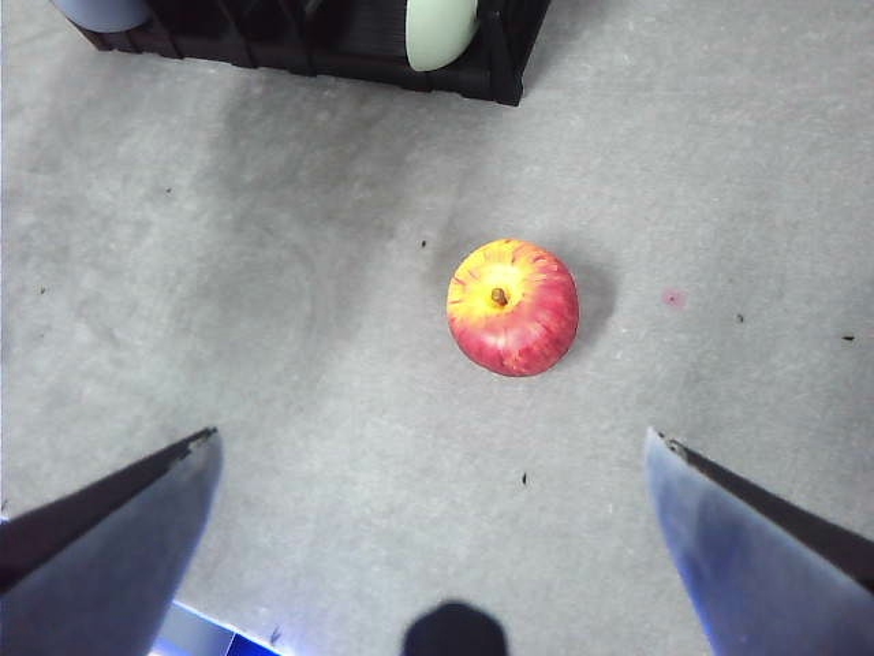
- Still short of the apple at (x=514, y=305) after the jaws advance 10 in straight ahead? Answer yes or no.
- No.
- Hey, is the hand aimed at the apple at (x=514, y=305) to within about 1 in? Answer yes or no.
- No.
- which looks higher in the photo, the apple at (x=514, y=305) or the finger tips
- The apple at (x=514, y=305).
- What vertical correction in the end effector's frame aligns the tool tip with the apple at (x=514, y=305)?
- Down by 1.2 in.
